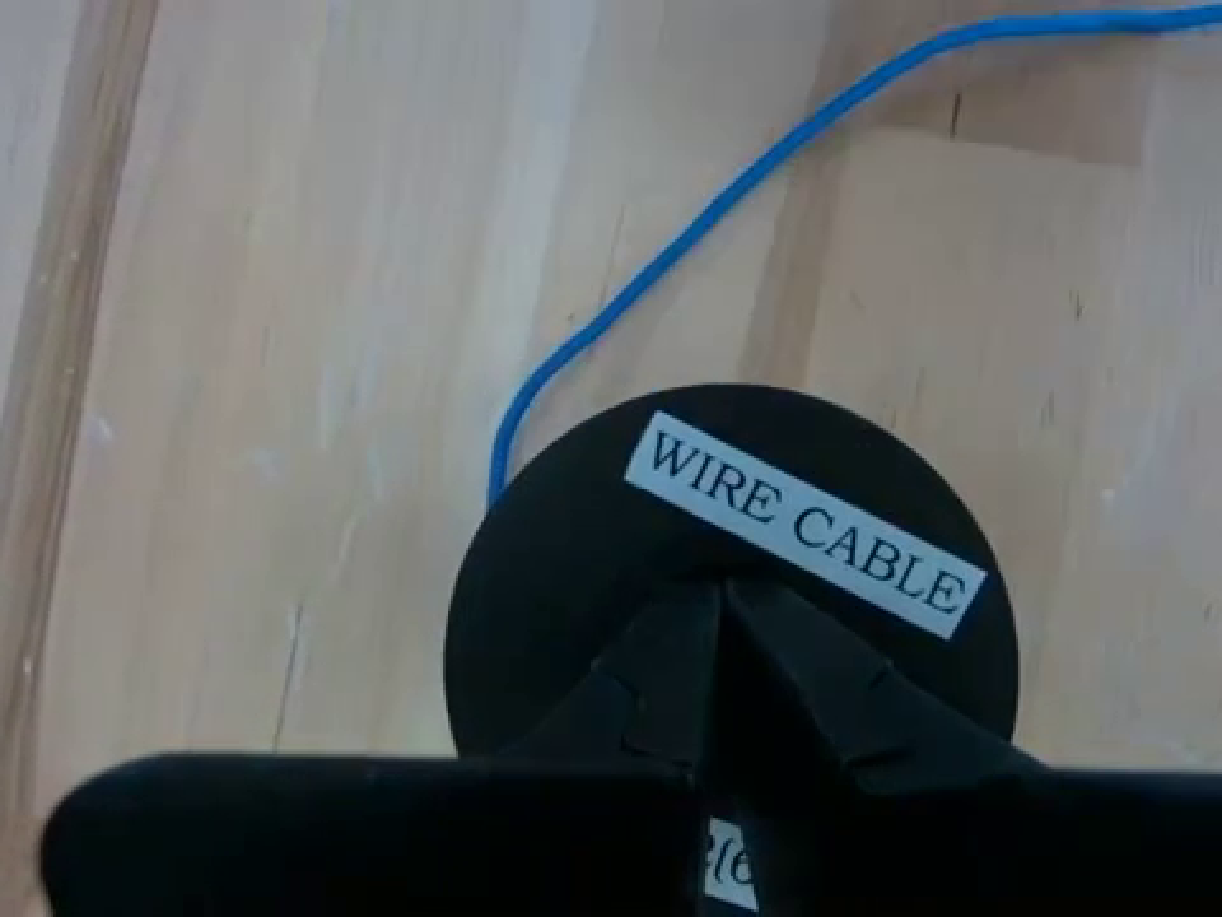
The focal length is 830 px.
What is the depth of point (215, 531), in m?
0.135
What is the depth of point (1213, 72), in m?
0.127
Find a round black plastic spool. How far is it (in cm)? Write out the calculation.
Pixel: (579, 548)
Edge pixels: (458, 574), (993, 557)
Span in pixels = √((993 − 458)² + (574 − 557)²) = 535 px
True span ≈ 6.5 cm
Distance = focal length × true span / span in pixels = 830 × 6.5 / 535 = 10.1 cm
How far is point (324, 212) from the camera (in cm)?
13.6
